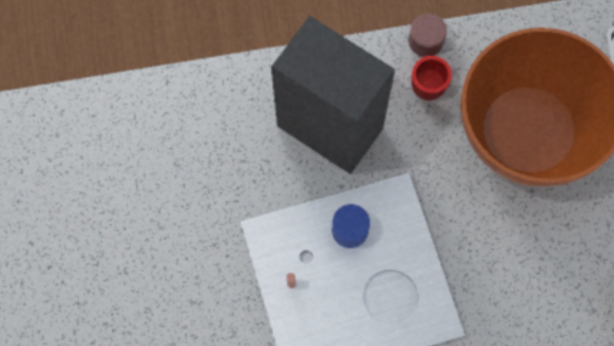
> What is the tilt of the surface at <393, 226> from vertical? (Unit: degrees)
90 deg.
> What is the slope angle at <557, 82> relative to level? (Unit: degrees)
55 deg.
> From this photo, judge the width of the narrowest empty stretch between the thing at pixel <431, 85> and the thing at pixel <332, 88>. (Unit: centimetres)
4.0 cm.
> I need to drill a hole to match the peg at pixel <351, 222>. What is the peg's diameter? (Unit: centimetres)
3.1 cm.
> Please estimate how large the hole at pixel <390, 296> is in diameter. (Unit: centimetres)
4.5 cm.
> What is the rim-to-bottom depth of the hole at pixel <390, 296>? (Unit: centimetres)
0.6 cm.
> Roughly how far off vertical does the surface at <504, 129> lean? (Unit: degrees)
90 deg.
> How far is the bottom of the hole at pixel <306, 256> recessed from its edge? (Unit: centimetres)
0.8 cm.
